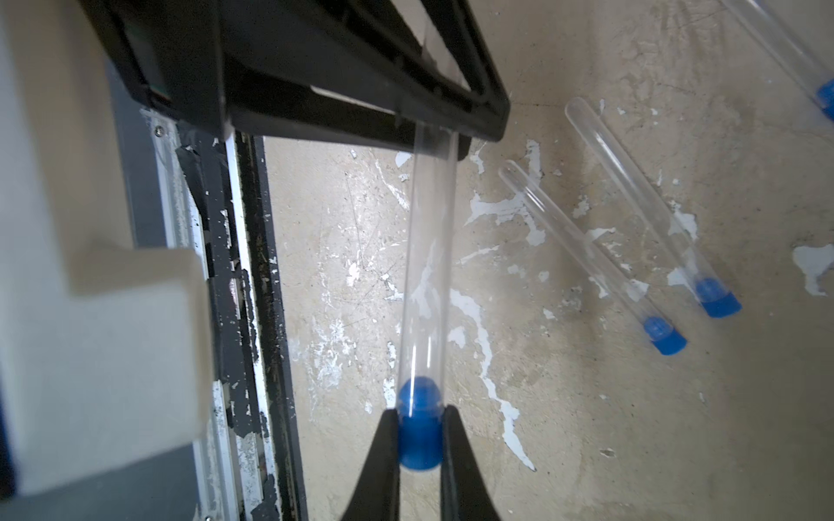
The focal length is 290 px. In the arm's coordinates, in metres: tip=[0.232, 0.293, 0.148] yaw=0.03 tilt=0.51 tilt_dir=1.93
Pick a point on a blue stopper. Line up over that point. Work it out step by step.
Blue stopper: pixel (421, 435)
Going straight down, the gripper lands at: (448, 331)
Gap right in the image ≈ 0.004 m
Gap up in the image ≈ 0.004 m
Image right, in the arm's axes = (cos(yaw), sin(yaw)) = (cos(0.03), sin(0.03)) = (1.000, 0.030)
Image up, in the arm's axes = (-sin(yaw), cos(yaw)) = (-0.030, 1.000)
Move = gap right × image right + gap up × image up = 0.004 × (1.000, 0.030) + 0.004 × (-0.030, 1.000) = (0.004, 0.004) m
Goal = tip + move = (0.232, 0.293) + (0.004, 0.004) = (0.236, 0.297) m
Length of the move = √(0.004² + 0.004²) = 0.006 m
Lined up before the move (within 0.02 m)? 0.006 < 0.02, so yes
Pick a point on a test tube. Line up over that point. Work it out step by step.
Test tube: pixel (716, 299)
Going straight down, the gripper lands at: (448, 331)
Gap right in the image ≈ 0.168 m
Gap up in the image ≈ 0.031 m
Image right, in the arm's axes = (cos(yaw), sin(yaw)) = (cos(0.03), sin(0.03)) = (1.000, 0.030)
Image up, in the arm's axes = (-sin(yaw), cos(yaw)) = (-0.030, 1.000)
Move = gap right × image right + gap up × image up = 0.168 × (1.000, 0.030) + 0.031 × (-0.030, 1.000) = (0.167, 0.036) m
Goal = tip + move = (0.232, 0.293) + (0.167, 0.036) = (0.399, 0.329) m
Length of the move = √(0.167² + 0.036²) = 0.171 m
Lined up before the move (within 0.02 m)? 0.171 ≥ 0.02, so no
